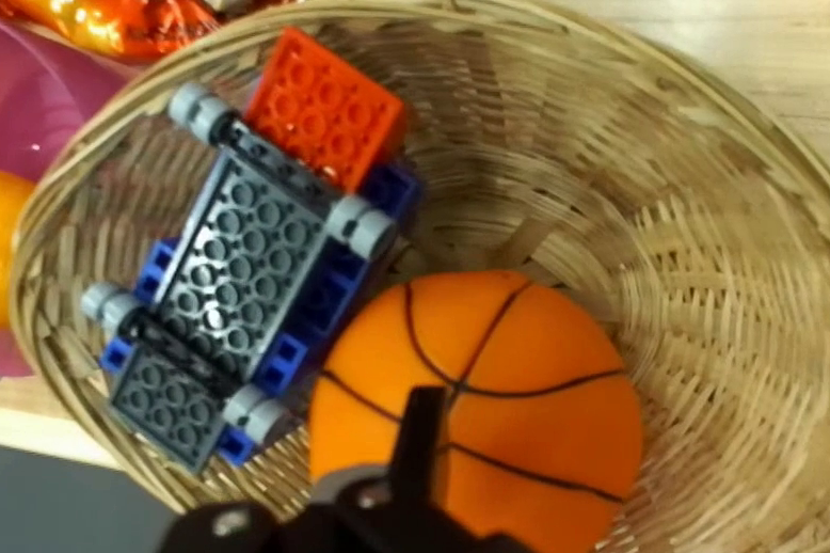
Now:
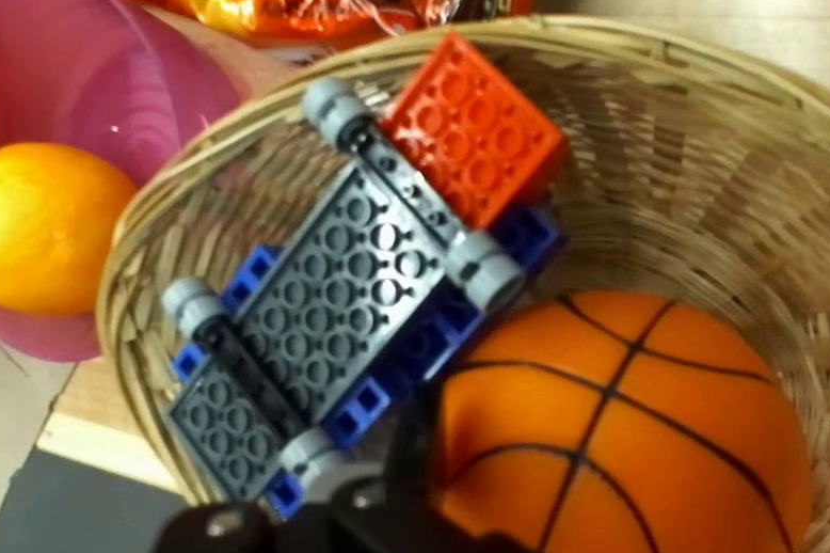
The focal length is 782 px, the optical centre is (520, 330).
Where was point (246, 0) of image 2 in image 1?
[111, 25]
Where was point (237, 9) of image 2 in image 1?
[104, 32]
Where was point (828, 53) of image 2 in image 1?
hidden
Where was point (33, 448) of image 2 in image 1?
out of view
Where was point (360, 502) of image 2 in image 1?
on the gripper
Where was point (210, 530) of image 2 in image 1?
on the gripper
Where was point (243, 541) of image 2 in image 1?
on the gripper
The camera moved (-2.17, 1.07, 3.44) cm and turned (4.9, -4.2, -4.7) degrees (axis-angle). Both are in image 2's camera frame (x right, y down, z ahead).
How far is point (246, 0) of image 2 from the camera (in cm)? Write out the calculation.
Match in image 1: (111, 25)
Lens distortion: small
Corrected for the turn = (111, 25) rotated by (-4.9, 4.2, 4.7) degrees = (214, 80)
Disparity in y = 80 - 0 = 80 px
Pixels from centre = 80 - 330 = -250 px
Depth = (focal length · move down - pixels from centre · move ahead) / disparity = (782 · 1.07 - (-250) · 3.44) / 80 = (836.74 - (-860)) / 80 = 1696.74 / 80 = 21.2 cm
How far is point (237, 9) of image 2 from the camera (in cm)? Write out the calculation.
Match in image 1: (104, 32)
Lens distortion: small
Corrected for the turn = (104, 32) rotated by (-4.9, 4.2, 4.7) degrees = (207, 86)
Disparity in y = 86 - 9 = 77 px
Pixels from centre = 86 - 330 = -244 px
Depth = (focal length · move down - pixels from centre · move ahead) / disparity = (782 · 1.07 - (-244) · 3.44) / 77 = (836.74 - (-839.36)) / 77 = 1676.1 / 77 = 21.8 cm
